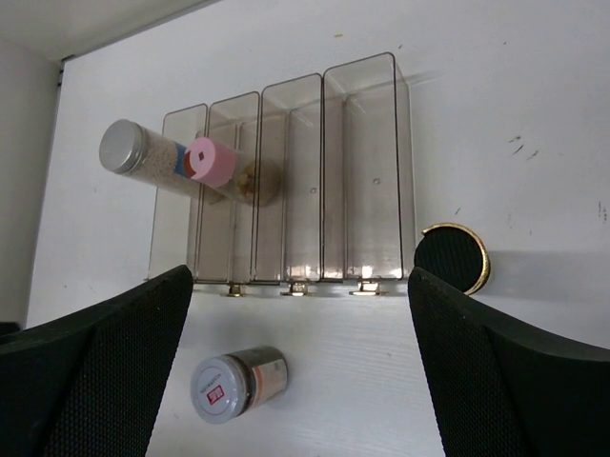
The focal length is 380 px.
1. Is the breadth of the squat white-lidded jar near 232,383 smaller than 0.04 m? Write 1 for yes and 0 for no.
0
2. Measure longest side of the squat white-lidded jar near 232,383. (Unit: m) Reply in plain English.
0.107 m or so.
